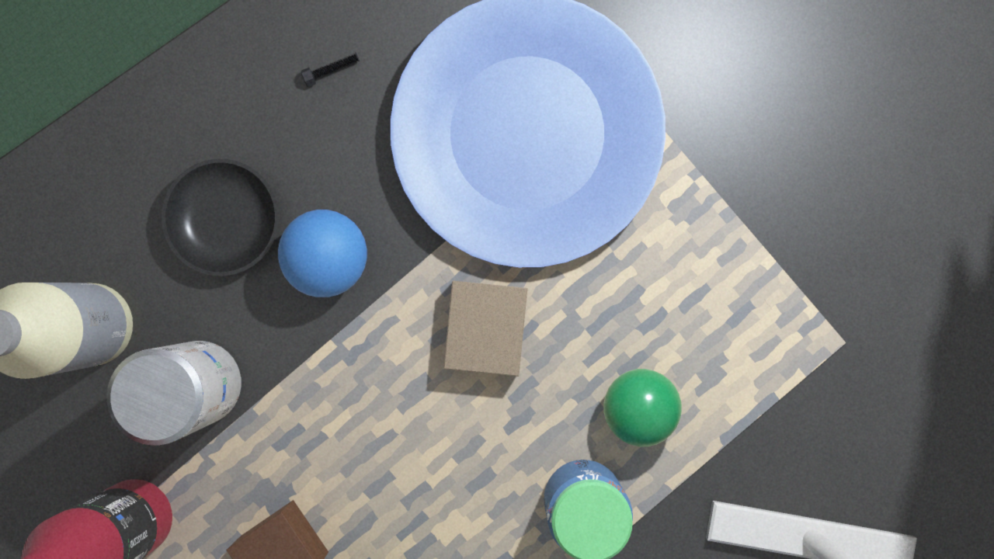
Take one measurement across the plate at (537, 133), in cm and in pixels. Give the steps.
Physical size ≈ 21.1 cm
Edge pixels: (390, 133), (665, 133)
Apparent size = 665 − 390 = 275 px
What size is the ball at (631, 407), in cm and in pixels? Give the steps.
Physical size ≈ 5.7 cm
Edge pixels: (603, 407), (681, 407)
Apparent size = 681 − 603 = 78 px
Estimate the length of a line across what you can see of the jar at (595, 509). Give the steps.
Physical size ≈ 6.2 cm
Edge pixels: (545, 509), (631, 509)
Apparent size = 631 − 545 = 86 px
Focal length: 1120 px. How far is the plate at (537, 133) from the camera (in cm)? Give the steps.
Depth = focal length × physical size ÷ apparent size = 1120 × 21.1 ÷ 275 = 85.9 cm
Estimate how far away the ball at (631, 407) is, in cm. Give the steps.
Depth = focal length × physical size ÷ apparent size = 1120 × 5.7 ÷ 78 = 81.8 cm
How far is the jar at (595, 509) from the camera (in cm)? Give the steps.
Depth = focal length × physical size ÷ apparent size = 1120 × 6.2 ÷ 86 = 80.7 cm
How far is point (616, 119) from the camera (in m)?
0.876
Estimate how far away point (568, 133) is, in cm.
88.0
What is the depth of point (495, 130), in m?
0.880
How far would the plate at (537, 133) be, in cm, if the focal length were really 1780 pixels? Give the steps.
Depth = focal length × physical size ÷ apparent size = 1780 × 21.1 ÷ 275 = 136.6 cm
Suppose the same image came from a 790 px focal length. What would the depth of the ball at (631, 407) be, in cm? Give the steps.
Depth = focal length × physical size ÷ apparent size = 790 × 5.7 ÷ 78 = 57.7 cm
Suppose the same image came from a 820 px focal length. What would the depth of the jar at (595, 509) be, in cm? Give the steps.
Depth = focal length × physical size ÷ apparent size = 820 × 6.2 ÷ 86 = 59.1 cm
